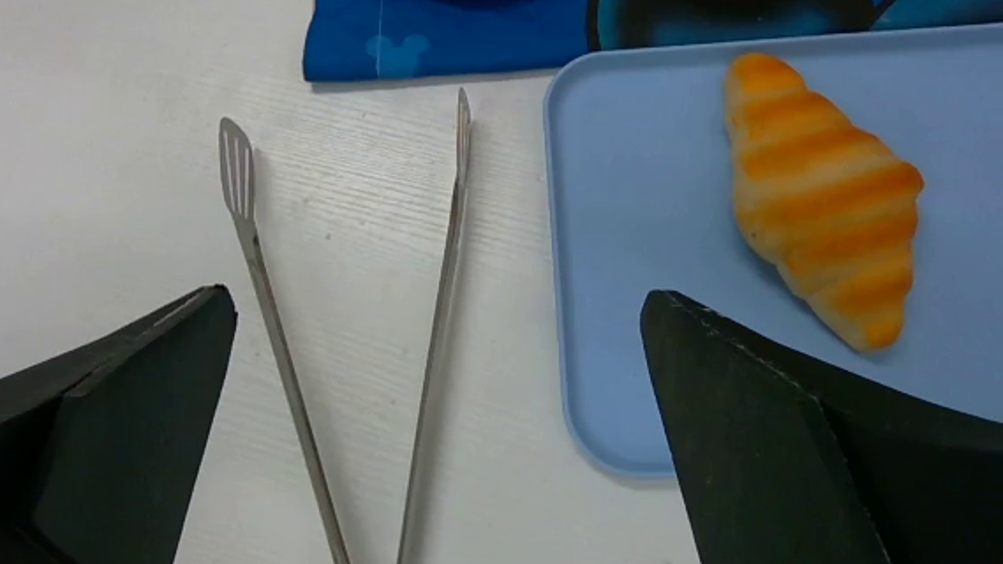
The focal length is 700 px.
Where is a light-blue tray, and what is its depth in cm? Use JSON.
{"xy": [640, 178], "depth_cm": 36.4}
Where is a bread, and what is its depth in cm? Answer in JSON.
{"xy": [824, 200], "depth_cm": 30.6}
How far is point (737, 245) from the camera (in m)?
0.348
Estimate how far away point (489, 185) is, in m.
0.378
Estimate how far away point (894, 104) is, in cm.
35.7
